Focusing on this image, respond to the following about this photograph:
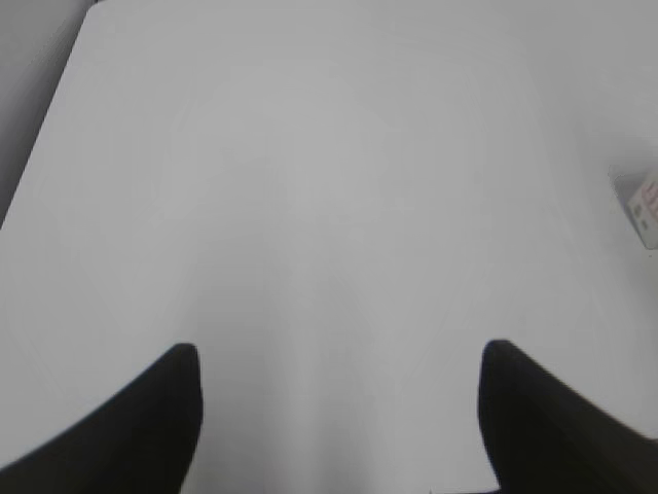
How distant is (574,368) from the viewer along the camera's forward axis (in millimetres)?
372

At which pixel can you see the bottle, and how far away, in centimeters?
[644, 206], 46.3 centimeters

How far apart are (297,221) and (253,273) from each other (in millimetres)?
64

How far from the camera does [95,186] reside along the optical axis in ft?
1.545

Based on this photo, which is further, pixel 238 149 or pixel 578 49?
pixel 578 49

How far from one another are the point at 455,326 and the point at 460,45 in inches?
14.41

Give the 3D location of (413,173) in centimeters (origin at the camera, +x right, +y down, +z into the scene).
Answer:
(8.1, -5.4, 48.5)

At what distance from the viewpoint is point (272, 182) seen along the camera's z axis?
1.561 ft

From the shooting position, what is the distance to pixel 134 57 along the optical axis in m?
0.586

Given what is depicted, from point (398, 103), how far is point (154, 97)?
0.261 meters

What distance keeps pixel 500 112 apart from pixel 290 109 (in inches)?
8.72

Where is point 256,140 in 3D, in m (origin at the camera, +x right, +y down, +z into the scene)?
(-0.073, -0.090, 0.509)

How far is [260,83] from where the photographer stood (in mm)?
560

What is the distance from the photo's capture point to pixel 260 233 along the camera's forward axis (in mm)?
441

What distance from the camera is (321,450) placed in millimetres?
337

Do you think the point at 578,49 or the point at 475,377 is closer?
the point at 475,377

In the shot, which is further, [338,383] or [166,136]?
[166,136]

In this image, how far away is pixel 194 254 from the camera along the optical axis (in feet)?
1.401
